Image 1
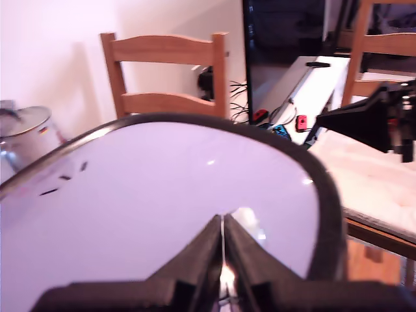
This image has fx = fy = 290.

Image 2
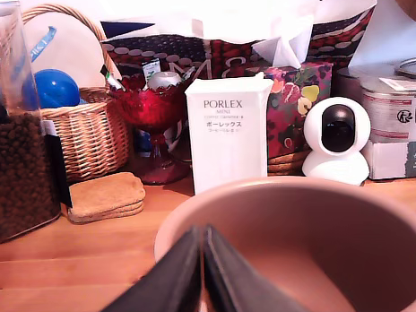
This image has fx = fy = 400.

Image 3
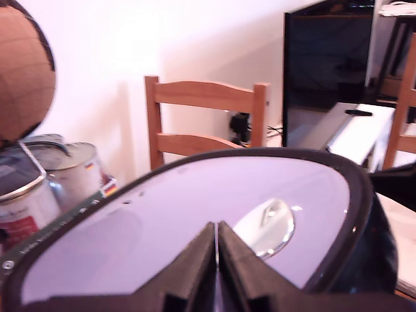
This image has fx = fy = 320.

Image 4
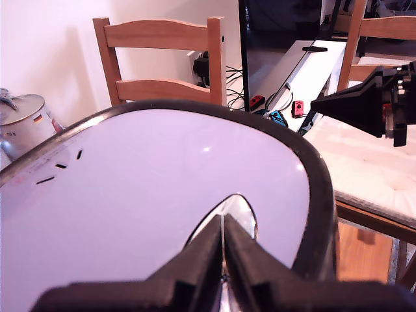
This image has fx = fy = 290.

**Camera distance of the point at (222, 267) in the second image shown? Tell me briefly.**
It's roughly 4.0 inches from the lens.

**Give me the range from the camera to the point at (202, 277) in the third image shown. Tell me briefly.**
3.6 inches.

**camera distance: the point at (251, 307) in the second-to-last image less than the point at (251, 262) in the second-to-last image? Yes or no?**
yes

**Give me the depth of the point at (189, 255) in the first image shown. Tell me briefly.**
Looks like 3.7 inches.

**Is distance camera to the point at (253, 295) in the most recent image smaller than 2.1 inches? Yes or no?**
no

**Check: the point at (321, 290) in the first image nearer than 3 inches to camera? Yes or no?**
yes

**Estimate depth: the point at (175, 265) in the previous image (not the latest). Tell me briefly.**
It's 3.7 inches away.

